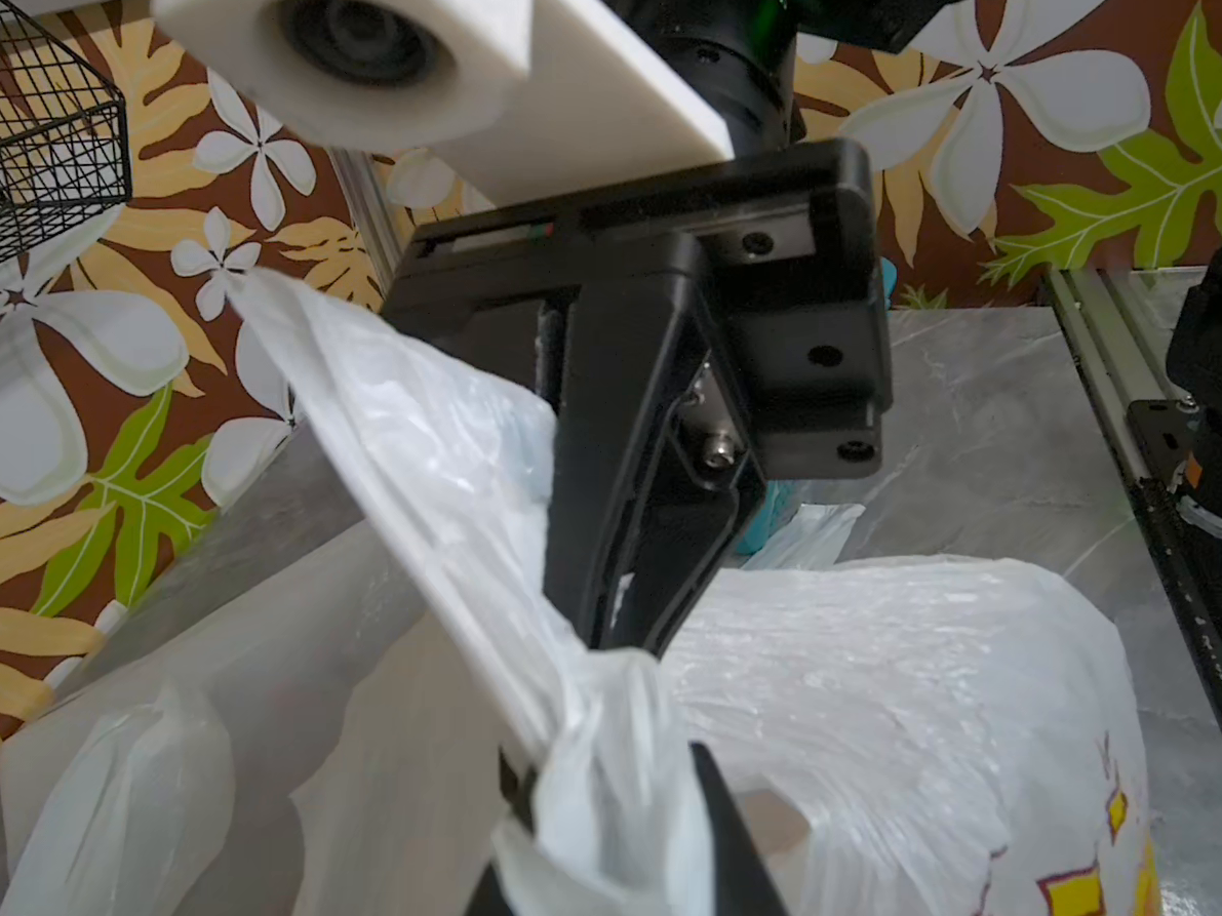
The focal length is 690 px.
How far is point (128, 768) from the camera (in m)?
0.244
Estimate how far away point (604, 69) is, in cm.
10.5
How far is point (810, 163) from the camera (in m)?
0.117
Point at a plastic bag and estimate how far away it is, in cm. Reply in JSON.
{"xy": [132, 824], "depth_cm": 23.7}
